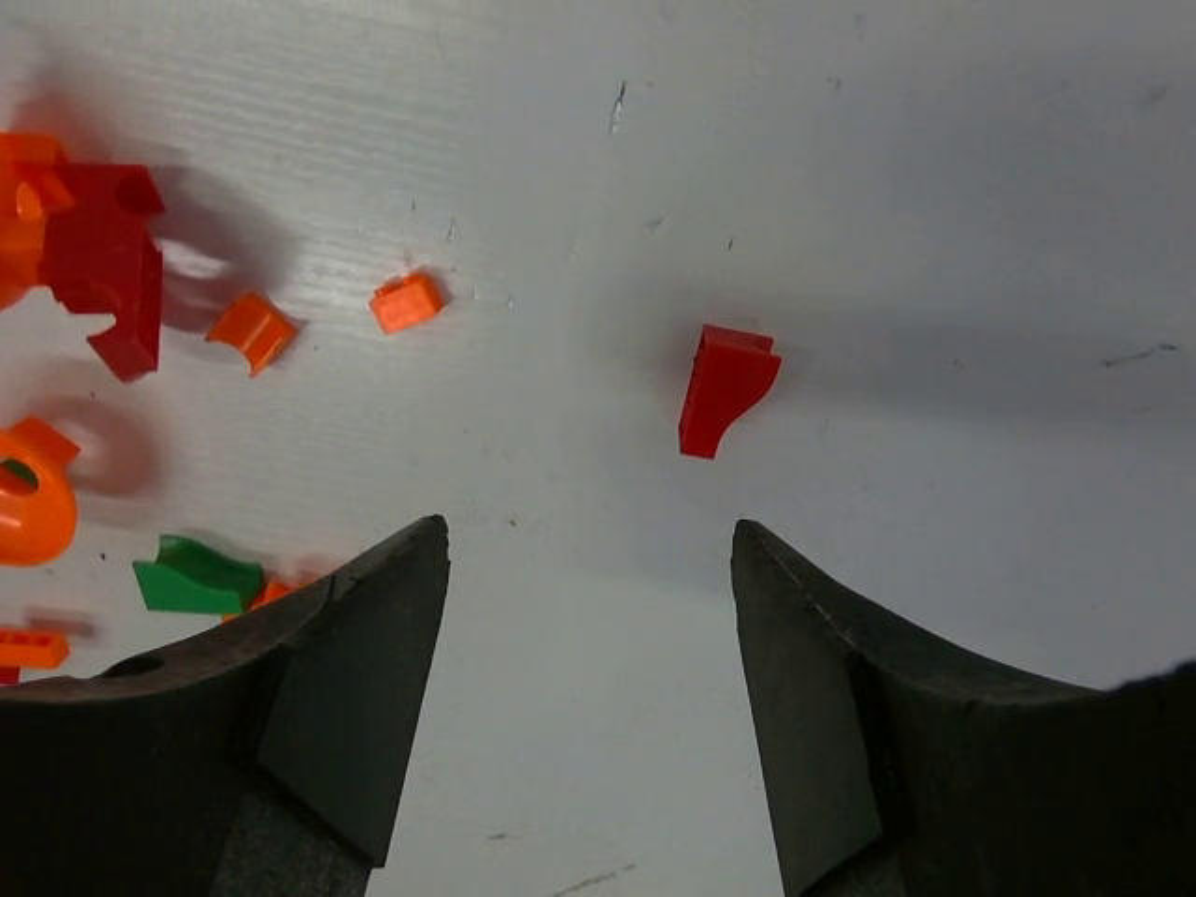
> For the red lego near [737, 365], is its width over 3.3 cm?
No.
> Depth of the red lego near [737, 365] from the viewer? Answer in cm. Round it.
I'd say 18 cm.
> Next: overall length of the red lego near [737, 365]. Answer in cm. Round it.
It comes to about 3 cm.
